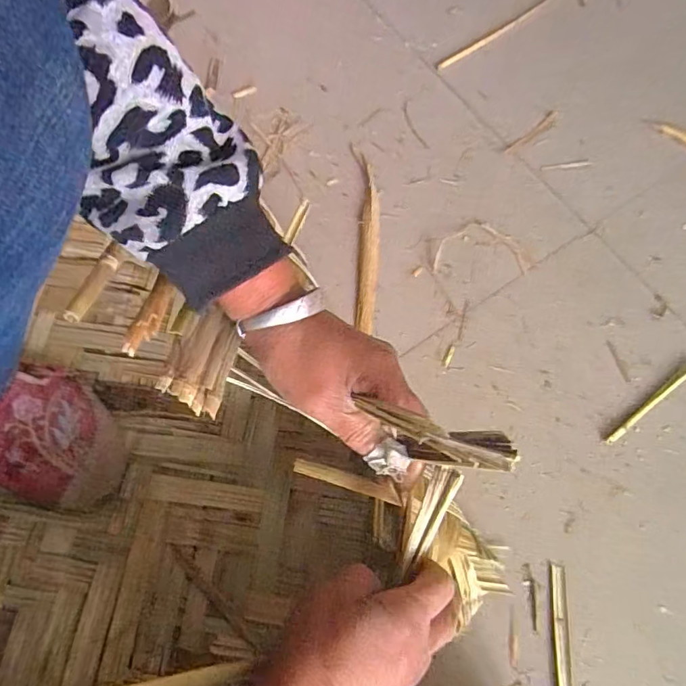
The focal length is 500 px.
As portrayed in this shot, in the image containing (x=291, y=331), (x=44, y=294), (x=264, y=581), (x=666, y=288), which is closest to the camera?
(x=291, y=331)

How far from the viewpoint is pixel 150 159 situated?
0.26 m

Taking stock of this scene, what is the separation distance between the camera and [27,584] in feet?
1.20

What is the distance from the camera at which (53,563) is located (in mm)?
373

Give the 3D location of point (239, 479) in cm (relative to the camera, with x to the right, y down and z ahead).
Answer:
(-8.5, 11.3, 39.9)

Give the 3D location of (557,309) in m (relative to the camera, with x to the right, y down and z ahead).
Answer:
(0.202, -0.029, 0.490)

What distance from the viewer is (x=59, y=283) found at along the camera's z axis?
475 millimetres

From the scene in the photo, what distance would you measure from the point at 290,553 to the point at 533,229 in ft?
1.28

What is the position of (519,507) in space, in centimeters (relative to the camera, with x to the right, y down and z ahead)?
(14.8, 13.9, 41.4)

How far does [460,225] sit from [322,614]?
39.6 cm

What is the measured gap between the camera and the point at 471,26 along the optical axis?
25.27 inches

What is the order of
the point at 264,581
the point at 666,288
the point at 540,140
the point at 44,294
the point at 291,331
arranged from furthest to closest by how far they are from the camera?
the point at 540,140 > the point at 666,288 > the point at 44,294 > the point at 264,581 > the point at 291,331

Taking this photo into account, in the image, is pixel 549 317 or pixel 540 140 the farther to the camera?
pixel 540 140

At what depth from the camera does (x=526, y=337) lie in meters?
0.47

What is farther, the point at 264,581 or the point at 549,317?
the point at 549,317

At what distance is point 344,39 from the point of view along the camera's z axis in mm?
640

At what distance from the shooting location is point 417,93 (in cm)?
58.8

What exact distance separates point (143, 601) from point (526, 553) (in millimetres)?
307

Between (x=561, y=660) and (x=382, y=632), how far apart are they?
216mm

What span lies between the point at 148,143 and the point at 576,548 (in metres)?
0.42

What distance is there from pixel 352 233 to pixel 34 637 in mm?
438

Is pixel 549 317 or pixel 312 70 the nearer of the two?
pixel 549 317

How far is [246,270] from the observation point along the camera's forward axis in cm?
27.7
